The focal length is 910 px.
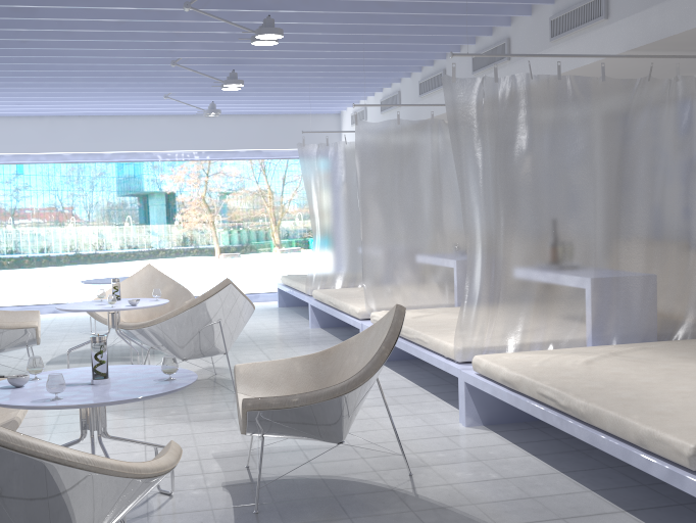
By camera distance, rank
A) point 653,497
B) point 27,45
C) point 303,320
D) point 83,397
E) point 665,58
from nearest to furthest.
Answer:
point 83,397 → point 653,497 → point 665,58 → point 27,45 → point 303,320

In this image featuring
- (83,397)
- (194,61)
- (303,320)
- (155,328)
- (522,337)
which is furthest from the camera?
(303,320)

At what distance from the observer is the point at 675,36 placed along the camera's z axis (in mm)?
4604

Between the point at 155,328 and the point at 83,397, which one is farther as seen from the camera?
the point at 155,328

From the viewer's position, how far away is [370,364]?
3.60 metres

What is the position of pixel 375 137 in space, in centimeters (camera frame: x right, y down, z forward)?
(21, -95, 694)

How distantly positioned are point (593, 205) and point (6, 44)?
4462 mm

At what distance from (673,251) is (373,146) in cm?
261

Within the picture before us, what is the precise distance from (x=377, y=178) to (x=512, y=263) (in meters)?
2.25

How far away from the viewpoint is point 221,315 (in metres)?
6.00

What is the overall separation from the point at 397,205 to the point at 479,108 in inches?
90.6

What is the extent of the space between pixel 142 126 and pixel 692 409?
9259 millimetres

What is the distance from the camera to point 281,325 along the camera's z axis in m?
9.46

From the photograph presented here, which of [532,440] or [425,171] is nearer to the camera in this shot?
[532,440]

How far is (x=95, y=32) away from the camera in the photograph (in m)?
6.53

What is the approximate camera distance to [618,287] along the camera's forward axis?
509cm

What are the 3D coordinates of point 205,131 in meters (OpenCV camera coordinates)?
(-1.82, -1.66, 11.60)

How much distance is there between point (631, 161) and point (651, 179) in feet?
0.48

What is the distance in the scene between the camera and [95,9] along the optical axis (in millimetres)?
5862

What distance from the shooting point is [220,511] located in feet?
11.7

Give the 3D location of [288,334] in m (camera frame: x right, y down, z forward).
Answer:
(-0.58, 0.70, 8.73)

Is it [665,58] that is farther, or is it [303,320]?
[303,320]

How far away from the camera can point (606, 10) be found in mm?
5180
